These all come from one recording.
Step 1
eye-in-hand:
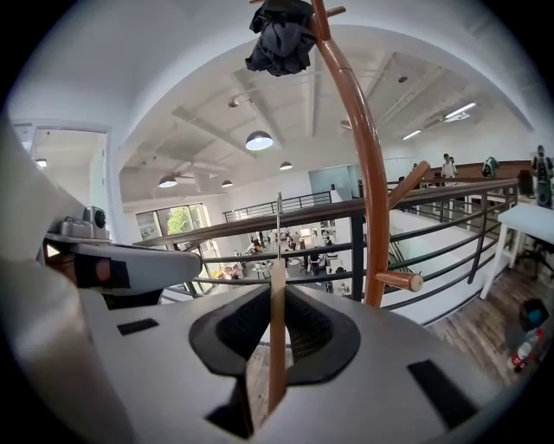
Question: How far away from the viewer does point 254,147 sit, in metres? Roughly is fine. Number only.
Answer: 2.4

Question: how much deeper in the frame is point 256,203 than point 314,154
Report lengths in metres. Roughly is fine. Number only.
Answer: 1.1

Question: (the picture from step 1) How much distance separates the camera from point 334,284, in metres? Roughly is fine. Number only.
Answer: 3.2

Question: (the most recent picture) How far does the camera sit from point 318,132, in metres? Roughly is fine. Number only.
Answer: 4.8

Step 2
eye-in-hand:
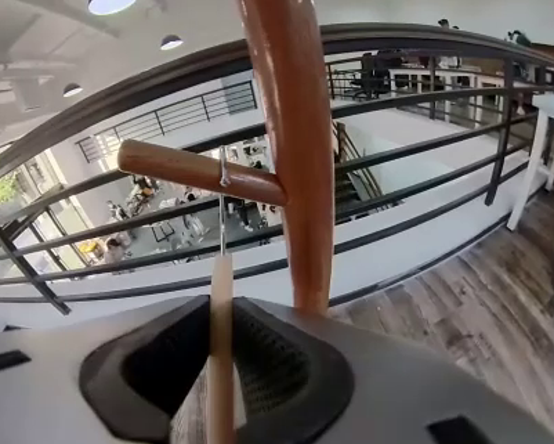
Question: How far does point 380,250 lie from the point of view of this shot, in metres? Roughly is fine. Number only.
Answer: 1.0

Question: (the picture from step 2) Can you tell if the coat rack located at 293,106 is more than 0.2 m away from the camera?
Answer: No

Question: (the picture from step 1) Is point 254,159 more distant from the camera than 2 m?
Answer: Yes

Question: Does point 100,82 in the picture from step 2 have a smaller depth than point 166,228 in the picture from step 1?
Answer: Yes

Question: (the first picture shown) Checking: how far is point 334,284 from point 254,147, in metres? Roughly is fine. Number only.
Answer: 3.8

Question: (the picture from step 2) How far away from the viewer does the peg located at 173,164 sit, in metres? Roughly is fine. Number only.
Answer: 0.1

